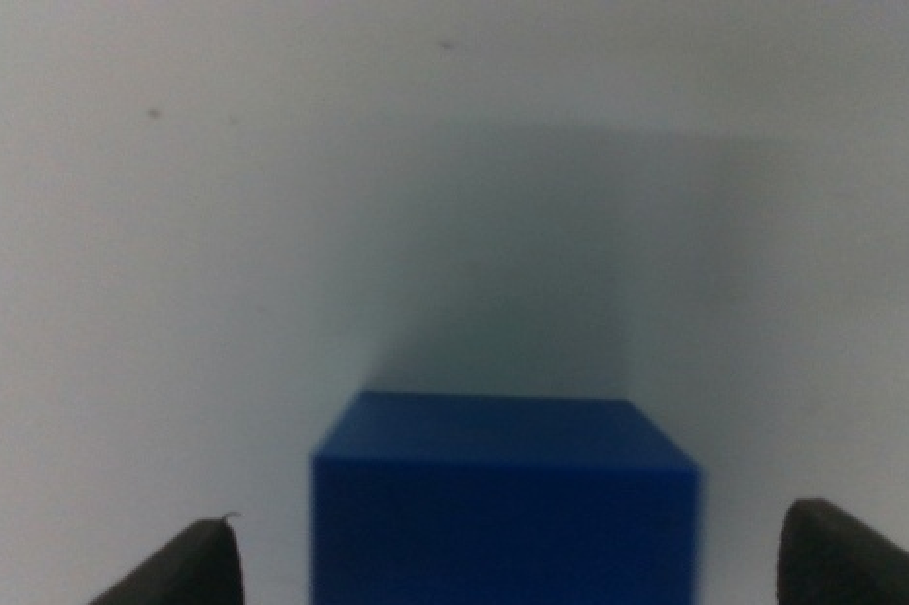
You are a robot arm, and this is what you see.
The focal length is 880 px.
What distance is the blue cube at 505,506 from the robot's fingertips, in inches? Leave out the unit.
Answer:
0.3
